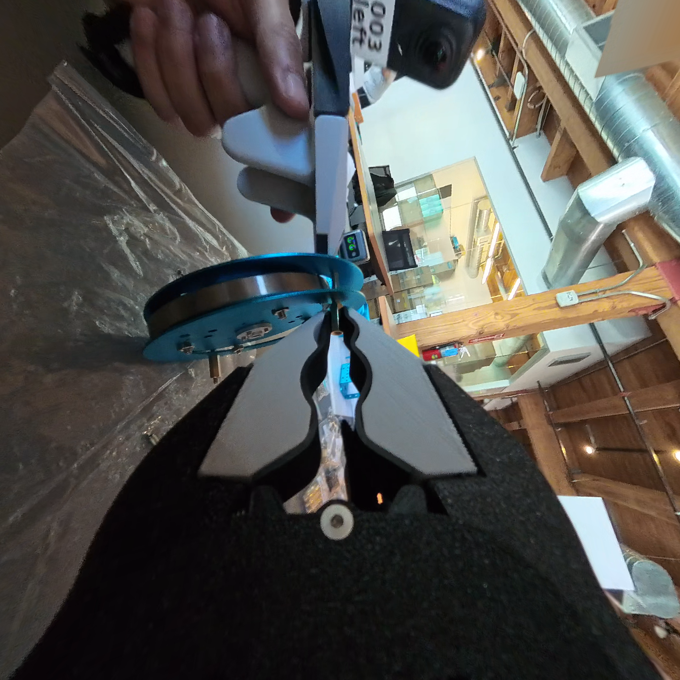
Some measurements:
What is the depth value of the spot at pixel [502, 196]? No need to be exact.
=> Looks like 446 centimetres.
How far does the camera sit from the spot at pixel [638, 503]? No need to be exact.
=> Around 372 centimetres.
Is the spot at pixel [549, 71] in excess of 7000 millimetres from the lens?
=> No
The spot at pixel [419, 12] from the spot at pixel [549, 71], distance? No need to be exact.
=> roughly 479 centimetres
